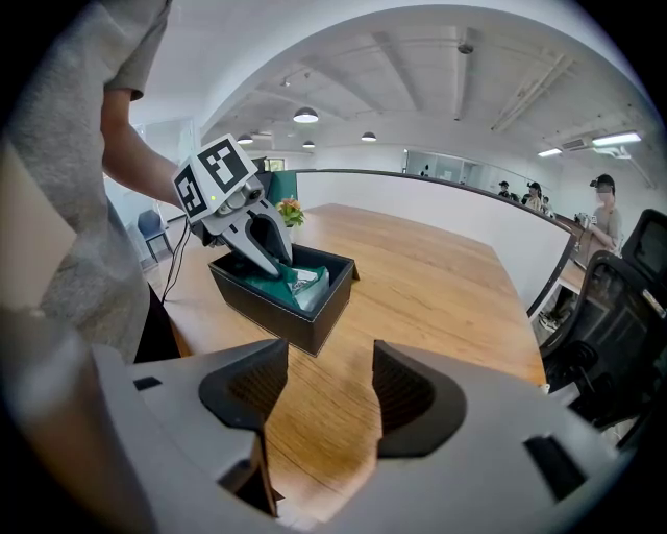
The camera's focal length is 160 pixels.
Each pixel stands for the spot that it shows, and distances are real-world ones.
From pixel x=311, y=325 to pixel x=362, y=205 it is 961 mm.
From pixel x=275, y=194 to pixel x=306, y=297 it is 1538 mm.
From pixel x=328, y=118 to pixel x=233, y=195 it is 7460 mm.
